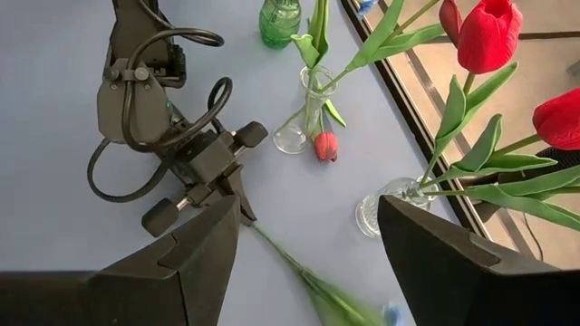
Prompt: If I drew a straight line from the red bud @ 323,144 to pixel 20,16, how long would it be (m)?
Response: 0.518

Prompt: Answer this for the image: the red bud @ 323,144 closer to the camera than pixel 308,265? True or false?
Response: false

Prompt: How far back from the lens is pixel 162,285 (m)?
Response: 0.052

Prompt: Checking: how far is pixel 52,184 from pixel 308,265 (m)?
Response: 0.340

Prompt: Is pixel 418,71 or is pixel 52,184 the farther one from the camera?
Response: pixel 418,71

Prompt: Length of the straight line joining pixel 418,71 and pixel 212,290 (m)?
Response: 2.103

